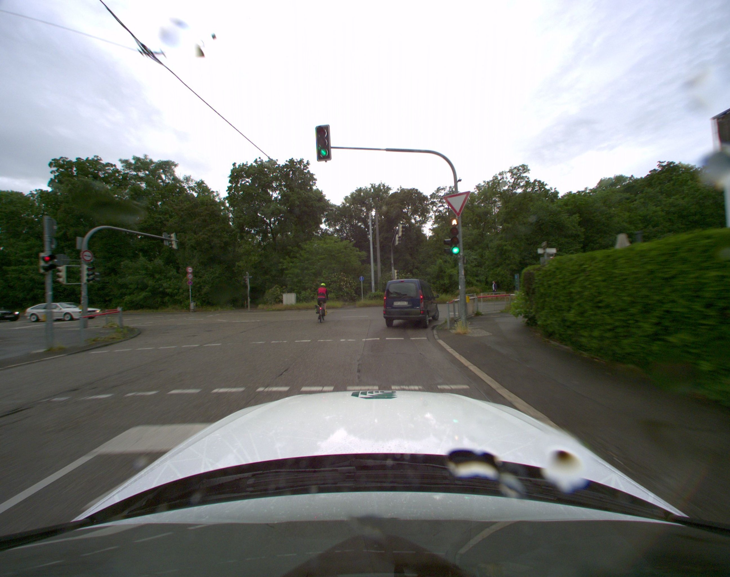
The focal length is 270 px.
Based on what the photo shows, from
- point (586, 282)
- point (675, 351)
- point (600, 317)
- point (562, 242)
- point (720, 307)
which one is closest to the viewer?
point (720, 307)

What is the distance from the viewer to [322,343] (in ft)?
25.0

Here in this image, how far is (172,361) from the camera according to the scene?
6.22 meters

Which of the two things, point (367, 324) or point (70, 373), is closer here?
point (70, 373)

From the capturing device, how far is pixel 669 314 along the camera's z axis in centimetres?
349

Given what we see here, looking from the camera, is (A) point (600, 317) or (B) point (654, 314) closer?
(B) point (654, 314)

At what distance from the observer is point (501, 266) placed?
30829 millimetres

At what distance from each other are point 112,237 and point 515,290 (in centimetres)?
4241

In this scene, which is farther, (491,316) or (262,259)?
(262,259)

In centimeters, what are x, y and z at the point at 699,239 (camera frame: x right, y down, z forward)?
(383, -55, 318)

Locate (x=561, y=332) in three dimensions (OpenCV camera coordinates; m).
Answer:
(4.17, 0.97, 5.97)

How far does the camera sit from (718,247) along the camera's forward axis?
299 cm

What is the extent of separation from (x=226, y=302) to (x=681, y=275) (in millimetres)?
36626

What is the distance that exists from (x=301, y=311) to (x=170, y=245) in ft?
36.4

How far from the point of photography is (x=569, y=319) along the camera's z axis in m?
5.56

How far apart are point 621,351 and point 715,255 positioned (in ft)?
6.53

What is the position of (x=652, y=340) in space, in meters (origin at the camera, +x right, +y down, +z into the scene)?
(3.90, 0.73, 3.77)

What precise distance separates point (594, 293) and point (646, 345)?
1.07m

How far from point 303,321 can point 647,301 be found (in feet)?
38.3

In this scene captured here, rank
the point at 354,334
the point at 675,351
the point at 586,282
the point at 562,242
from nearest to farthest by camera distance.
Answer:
the point at 675,351 < the point at 586,282 < the point at 354,334 < the point at 562,242

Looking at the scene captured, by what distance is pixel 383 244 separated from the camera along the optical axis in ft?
112

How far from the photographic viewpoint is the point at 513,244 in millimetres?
30393

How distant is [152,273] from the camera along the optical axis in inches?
1207
